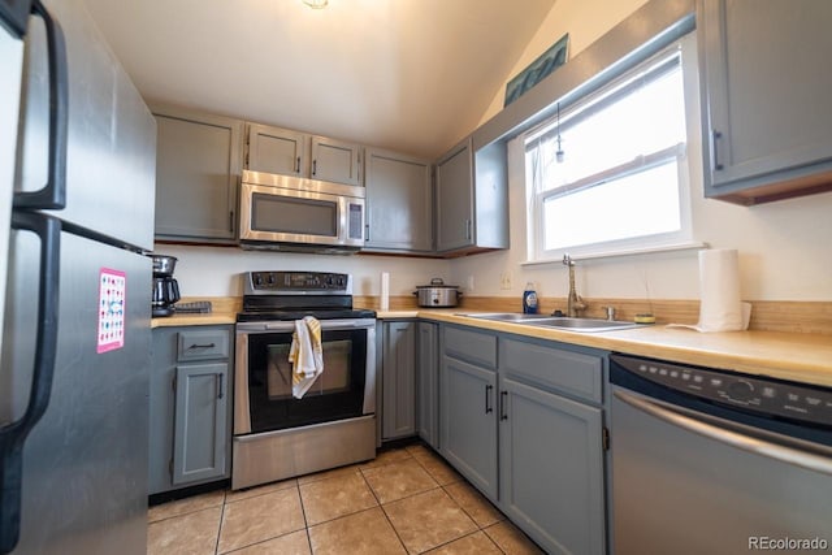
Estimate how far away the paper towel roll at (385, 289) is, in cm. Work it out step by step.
Endpoints: (385, 271), (384, 311)
True size ≈ 31.8 cm
Size in the image = √((385 − 384)² + (311 − 271)²) = 40 px
Focal length ≈ 320 px
Distance = focal length × true size / size in the image = 320 × 31.8 / 40 = 254.4 cm
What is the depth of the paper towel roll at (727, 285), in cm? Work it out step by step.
Endpoints: (722, 248), (722, 331)
True size ≈ 29.1 cm
Size in the image = 331 − 248 = 83 px
Distance = focal length × true size / size in the image = 320 × 29.1 / 83 = 112.2 cm
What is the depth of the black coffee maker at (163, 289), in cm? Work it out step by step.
Endpoints: (165, 255), (166, 316)
True size ≈ 34.4 cm
Size in the image = √((166 − 165)² + (316 − 255)²) = 61 px
Distance = focal length × true size / size in the image = 320 × 34.4 / 61 = 180.5 cm
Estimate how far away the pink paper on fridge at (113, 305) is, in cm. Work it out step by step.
Endpoints: (112, 269), (108, 352)
True size ≈ 21.9 cm
Size in the image = √((112 − 108)² + (352 − 269)²) = 83 px
Distance = focal length × true size / size in the image = 320 × 21.9 / 83 = 84.4 cm
